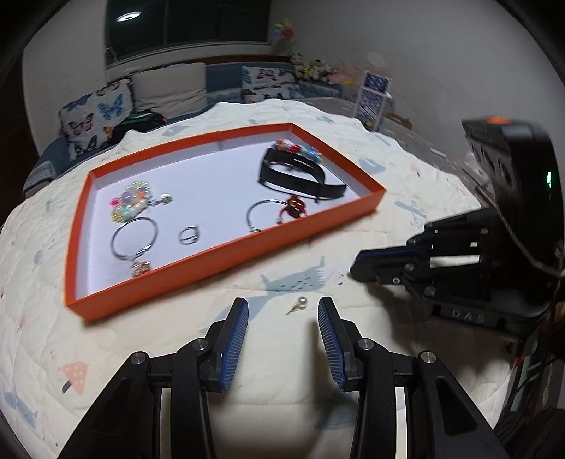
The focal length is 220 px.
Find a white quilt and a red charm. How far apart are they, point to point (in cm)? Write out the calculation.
White quilt: pixel (283, 407), depth ≈ 10.0 cm
Red charm: pixel (295, 208), depth ≈ 20.0 cm
Offset across the image ≈ 12.8 cm
Depth offset = 20.0 - 10.0 = 10.0 cm
Straight-line distance = sqrt(offset across the image^2 + depth offset^2) = sqrt(12.8^2 + 10.0^2) = 16.2 cm
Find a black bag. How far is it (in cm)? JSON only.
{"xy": [142, 121], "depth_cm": 97.1}
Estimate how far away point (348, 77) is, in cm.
160.2
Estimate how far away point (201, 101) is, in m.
1.386
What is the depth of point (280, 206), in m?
0.207
